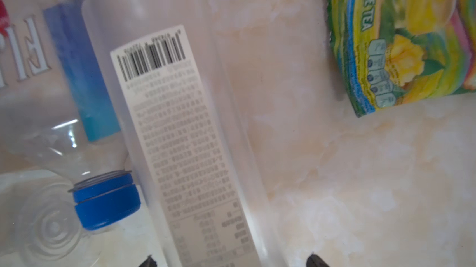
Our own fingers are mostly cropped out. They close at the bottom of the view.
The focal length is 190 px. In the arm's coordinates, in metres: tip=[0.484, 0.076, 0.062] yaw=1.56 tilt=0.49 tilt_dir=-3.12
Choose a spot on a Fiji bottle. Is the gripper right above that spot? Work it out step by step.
Fiji bottle: pixel (28, 86)
Going straight down, the gripper lands at: (229, 266)
Gap right in the image ≈ -0.090 m
Gap up in the image ≈ 0.081 m
Image right, in the arm's axes = (cos(yaw), sin(yaw)) = (cos(1.56), sin(1.56)) = (0.011, 1.000)
Image up, in the arm's axes = (-sin(yaw), cos(yaw)) = (-1.000, 0.011)
Move = gap right × image right + gap up × image up = -0.090 × (0.011, 1.000) + 0.081 × (-1.000, 0.011) = (-0.082, -0.089) m
Target = tip + move = (0.484, 0.076) + (-0.082, -0.089) = (0.402, -0.013) m
Length of the move = √((-0.082)² + (-0.089)²) = 0.121 m
Lined up (within 0.02 m)? 0.121 ≥ 0.02, so no
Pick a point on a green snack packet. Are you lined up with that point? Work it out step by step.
Green snack packet: pixel (421, 58)
Going straight down, the gripper lands at: (229, 266)
Gap right in the image ≈ 0.119 m
Gap up in the image ≈ 0.108 m
Image right, in the arm's axes = (cos(yaw), sin(yaw)) = (cos(1.56), sin(1.56)) = (0.011, 1.000)
Image up, in the arm's axes = (-sin(yaw), cos(yaw)) = (-1.000, 0.011)
Move = gap right × image right + gap up × image up = 0.119 × (0.011, 1.000) + 0.108 × (-1.000, 0.011) = (-0.107, 0.120) m
Target = tip + move = (0.484, 0.076) + (-0.107, 0.120) = (0.377, 0.196) m
Length of the move = √((-0.107)² + 0.120²) = 0.161 m
Lined up (within 0.02 m)? 0.161 ≥ 0.02, so no
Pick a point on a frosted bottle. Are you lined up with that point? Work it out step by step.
Frosted bottle: pixel (202, 174)
Going straight down, the gripper lands at: (229, 266)
Gap right in the image ≈ -0.011 m
Gap up in the image ≈ 0.044 m
Image right, in the arm's axes = (cos(yaw), sin(yaw)) = (cos(1.56), sin(1.56)) = (0.011, 1.000)
Image up, in the arm's axes = (-sin(yaw), cos(yaw)) = (-1.000, 0.011)
Move = gap right × image right + gap up × image up = -0.011 × (0.011, 1.000) + 0.044 × (-1.000, 0.011) = (-0.044, -0.011) m
Target = tip + move = (0.484, 0.076) + (-0.044, -0.011) = (0.440, 0.065) m
Length of the move = √((-0.044)² + (-0.011)²) = 0.045 m
Lined up (within 0.02 m)? 0.045 ≥ 0.02, so no
